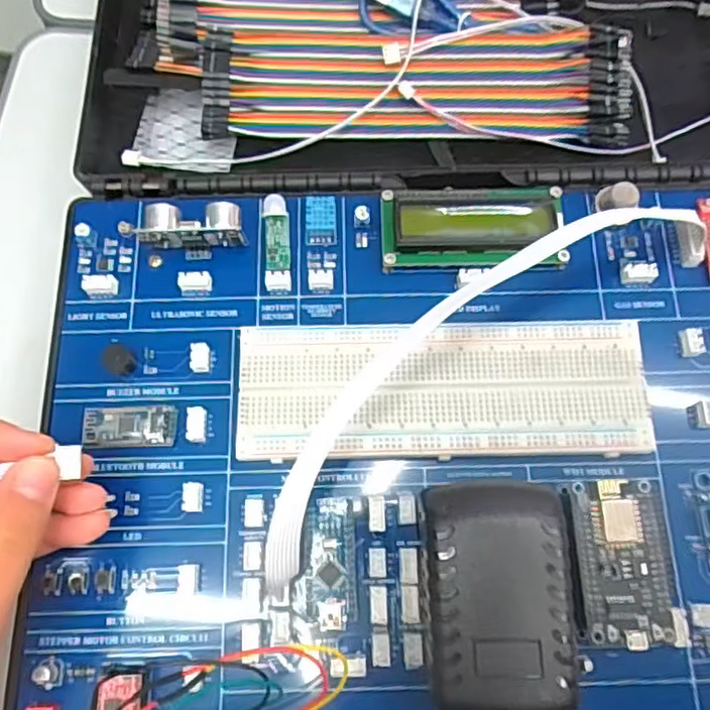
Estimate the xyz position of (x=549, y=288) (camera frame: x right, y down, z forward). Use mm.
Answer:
(85, -29, 281)

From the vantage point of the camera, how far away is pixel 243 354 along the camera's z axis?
0.863 feet

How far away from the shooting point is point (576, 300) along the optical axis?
281 mm

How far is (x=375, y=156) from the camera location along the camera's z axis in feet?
1.04

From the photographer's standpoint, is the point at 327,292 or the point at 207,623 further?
the point at 327,292

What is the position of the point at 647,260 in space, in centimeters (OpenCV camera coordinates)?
(12.9, -4.2, 28.3)

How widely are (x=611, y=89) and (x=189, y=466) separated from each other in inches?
10.67

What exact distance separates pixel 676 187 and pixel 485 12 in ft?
0.46

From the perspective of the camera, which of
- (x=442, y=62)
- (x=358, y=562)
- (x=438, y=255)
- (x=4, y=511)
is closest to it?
(x=4, y=511)

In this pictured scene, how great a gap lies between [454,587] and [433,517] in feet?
0.08

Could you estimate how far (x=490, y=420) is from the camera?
25.6 centimetres

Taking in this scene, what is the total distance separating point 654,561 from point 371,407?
119mm

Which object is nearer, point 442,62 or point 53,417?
point 53,417

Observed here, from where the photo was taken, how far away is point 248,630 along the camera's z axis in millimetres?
239

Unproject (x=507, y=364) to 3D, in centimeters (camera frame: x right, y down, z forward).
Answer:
(6.2, 0.4, 26.2)

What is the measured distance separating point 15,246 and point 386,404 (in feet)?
0.76

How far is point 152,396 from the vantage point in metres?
0.27

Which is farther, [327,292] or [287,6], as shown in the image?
[287,6]

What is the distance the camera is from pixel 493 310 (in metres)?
0.28

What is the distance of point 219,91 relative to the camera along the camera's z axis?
325 millimetres

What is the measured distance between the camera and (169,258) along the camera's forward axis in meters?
0.28

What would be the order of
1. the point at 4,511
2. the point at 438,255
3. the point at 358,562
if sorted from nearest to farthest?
the point at 4,511, the point at 358,562, the point at 438,255

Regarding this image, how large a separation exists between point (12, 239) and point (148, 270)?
0.12 m
